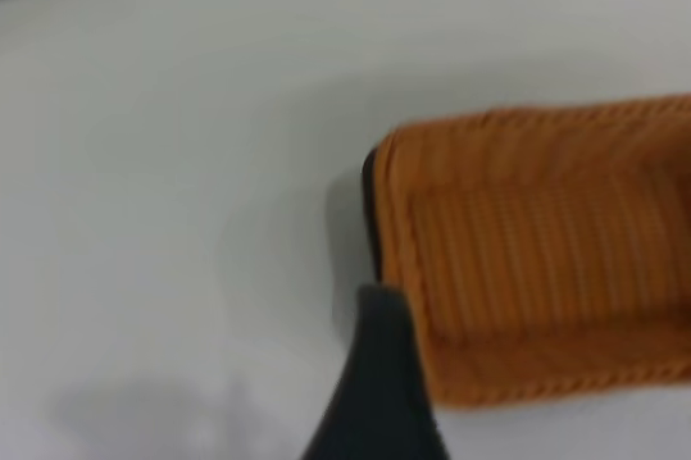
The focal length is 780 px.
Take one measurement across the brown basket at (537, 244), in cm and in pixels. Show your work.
True size ≈ 19.7 cm
Edge pixels: (529, 107), (552, 397)
Size in pixels = sqrt((552 - 529)^2 + (397 - 107)^2) = 291 px
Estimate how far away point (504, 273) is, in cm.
60.6
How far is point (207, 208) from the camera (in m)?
0.67
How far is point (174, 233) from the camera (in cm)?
65.9
